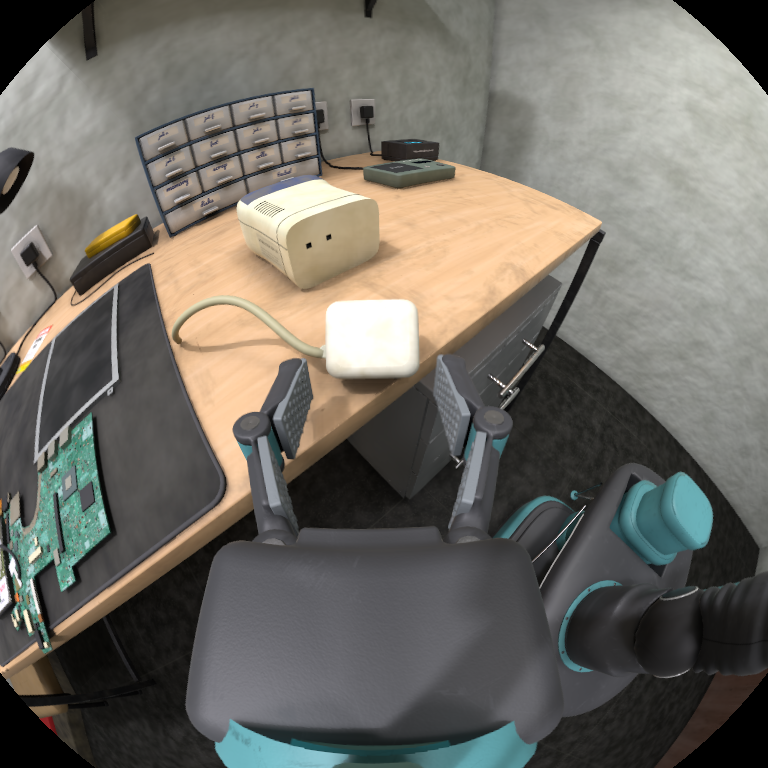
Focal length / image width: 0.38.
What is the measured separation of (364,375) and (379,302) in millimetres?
41

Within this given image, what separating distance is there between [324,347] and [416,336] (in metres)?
0.05

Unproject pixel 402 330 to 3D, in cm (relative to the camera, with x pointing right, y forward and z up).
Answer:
(1.0, 15.3, 2.9)

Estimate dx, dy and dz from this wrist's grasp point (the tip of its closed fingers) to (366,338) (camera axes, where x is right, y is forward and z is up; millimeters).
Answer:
(-4, 16, 27)

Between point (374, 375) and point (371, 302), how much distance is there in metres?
0.04

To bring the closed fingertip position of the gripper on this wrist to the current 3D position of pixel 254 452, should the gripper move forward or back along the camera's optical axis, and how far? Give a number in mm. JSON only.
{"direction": "back", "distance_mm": 48}

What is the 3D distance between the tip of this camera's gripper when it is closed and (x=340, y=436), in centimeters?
4.9

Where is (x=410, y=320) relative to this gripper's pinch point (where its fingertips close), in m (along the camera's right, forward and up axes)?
(0.020, 0.016, 0.037)

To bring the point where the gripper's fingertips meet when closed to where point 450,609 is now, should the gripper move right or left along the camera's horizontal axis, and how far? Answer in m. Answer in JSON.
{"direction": "right", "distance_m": 0.017}

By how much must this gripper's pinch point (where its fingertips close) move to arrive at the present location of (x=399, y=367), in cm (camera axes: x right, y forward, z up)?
(1.4, 1.7, 1.1)

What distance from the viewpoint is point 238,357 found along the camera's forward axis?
19.0cm

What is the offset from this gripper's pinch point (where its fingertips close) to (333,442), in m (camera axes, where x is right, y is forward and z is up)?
(-0.025, 0.032, -0.032)

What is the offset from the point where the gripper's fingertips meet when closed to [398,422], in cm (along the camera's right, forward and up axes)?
(3.1, 36.5, -6.5)

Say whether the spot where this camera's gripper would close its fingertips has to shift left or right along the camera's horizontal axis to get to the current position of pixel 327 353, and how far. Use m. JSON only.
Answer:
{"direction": "left", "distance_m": 0.025}

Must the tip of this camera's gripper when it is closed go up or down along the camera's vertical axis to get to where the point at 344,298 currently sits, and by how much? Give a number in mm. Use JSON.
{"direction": "up", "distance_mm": 71}

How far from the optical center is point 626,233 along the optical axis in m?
0.71

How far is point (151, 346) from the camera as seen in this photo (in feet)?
0.65

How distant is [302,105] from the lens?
33.3cm

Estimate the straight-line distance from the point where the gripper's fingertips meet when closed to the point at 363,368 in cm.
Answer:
2.1

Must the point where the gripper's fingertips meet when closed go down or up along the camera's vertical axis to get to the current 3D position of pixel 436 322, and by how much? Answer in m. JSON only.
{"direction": "up", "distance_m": 0.048}
